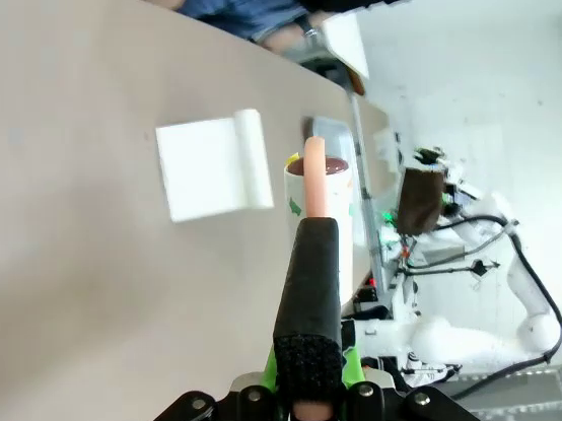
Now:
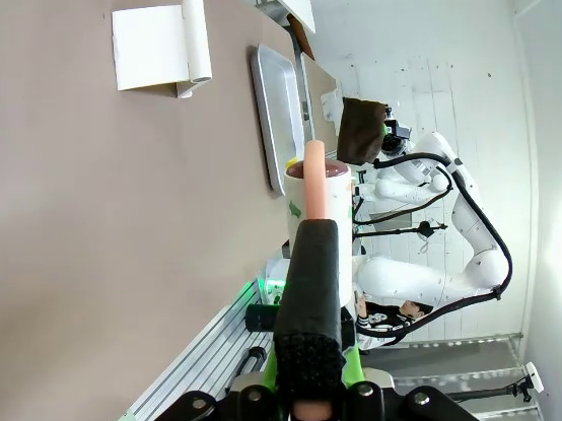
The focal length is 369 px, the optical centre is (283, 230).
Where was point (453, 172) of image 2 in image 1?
[510, 234]
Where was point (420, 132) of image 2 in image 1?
[472, 164]
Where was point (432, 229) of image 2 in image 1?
[485, 268]
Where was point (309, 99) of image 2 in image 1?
[363, 141]
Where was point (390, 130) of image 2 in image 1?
[448, 197]
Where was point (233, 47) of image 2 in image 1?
[289, 126]
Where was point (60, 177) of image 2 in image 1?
[119, 331]
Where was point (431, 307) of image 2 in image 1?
[483, 374]
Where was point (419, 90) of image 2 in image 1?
[471, 121]
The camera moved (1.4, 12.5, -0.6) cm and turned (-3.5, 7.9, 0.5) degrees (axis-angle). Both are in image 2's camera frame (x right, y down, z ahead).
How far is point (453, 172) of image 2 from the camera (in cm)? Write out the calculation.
In image 1: (510, 234)
Lens distortion: too large to triangulate
Depth ≈ 102.8 cm
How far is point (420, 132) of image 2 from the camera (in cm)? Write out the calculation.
In image 1: (472, 164)
Lens distortion: too large to triangulate
Depth ≈ 351.0 cm
